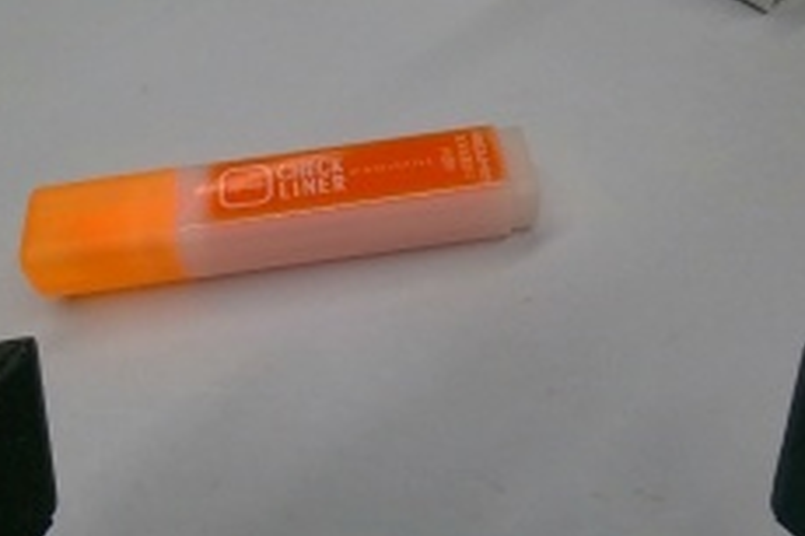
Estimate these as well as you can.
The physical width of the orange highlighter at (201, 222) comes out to 26 mm.
